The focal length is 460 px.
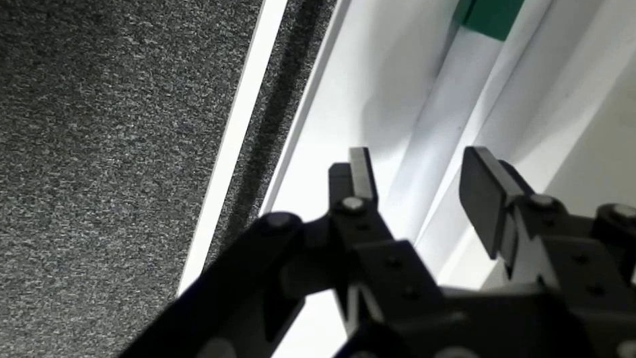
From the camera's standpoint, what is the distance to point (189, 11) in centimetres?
75.6

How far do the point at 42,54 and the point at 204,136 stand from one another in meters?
0.27

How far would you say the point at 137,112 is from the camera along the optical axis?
822mm

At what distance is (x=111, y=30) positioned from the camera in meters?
0.74

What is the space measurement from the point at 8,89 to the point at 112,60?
6.31 inches

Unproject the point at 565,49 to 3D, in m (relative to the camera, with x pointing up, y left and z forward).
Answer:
(0.043, -0.083, 0.148)

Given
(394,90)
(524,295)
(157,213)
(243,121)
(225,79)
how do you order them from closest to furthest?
(524,295), (394,90), (243,121), (225,79), (157,213)

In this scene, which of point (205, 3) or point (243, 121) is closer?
point (243, 121)

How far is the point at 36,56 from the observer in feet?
2.43

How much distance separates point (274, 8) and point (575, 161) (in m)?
0.39

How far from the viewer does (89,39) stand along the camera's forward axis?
74.4 centimetres

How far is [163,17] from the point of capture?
75.1 centimetres

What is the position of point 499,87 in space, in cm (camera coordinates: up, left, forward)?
(3.4, -6.6, 16.4)

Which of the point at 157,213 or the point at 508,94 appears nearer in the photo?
the point at 508,94

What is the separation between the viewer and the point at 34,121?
0.79 meters

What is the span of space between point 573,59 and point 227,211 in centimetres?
87.4

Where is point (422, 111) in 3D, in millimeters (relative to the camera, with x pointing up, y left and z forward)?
(24, -37, 162)

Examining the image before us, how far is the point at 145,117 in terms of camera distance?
2.719ft

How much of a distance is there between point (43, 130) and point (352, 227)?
2.714ft

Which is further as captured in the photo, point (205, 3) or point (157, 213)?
point (157, 213)

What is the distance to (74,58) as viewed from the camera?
0.75 metres

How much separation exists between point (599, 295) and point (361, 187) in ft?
0.24

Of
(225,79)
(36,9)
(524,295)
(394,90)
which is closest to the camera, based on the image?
(524,295)
